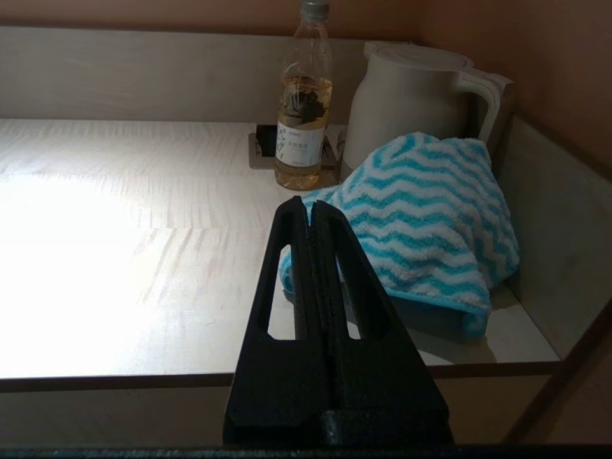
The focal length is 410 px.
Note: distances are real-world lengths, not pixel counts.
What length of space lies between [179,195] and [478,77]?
1.258 feet

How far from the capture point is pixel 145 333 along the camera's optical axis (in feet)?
1.182

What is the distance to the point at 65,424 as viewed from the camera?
348 mm

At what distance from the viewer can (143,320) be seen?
1.216 ft

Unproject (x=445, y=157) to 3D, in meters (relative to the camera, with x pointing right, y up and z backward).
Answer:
(0.120, 0.062, -0.364)

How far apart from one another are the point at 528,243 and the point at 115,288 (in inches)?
16.38

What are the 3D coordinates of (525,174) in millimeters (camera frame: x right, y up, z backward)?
(218, 54, -421)

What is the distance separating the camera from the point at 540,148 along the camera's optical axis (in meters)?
0.400

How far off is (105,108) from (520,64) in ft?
2.114

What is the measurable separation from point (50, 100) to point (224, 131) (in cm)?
30.9

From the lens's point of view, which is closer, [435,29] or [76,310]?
[76,310]

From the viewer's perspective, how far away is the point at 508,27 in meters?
0.469

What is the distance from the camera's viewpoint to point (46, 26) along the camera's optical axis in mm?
633

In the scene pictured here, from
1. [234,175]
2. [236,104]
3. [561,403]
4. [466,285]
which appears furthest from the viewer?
[236,104]

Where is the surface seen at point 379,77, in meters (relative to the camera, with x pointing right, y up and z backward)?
(0.082, 0.172, -0.469)

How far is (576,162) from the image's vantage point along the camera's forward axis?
0.360m

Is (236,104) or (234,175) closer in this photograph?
(234,175)

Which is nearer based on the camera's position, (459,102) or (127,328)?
(127,328)

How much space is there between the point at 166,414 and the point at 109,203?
0.940ft

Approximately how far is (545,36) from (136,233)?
0.482 meters

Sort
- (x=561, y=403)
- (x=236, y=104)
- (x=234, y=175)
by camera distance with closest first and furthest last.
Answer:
(x=561, y=403), (x=234, y=175), (x=236, y=104)

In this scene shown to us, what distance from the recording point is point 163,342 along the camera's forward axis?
355 mm

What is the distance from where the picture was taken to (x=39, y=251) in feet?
1.411
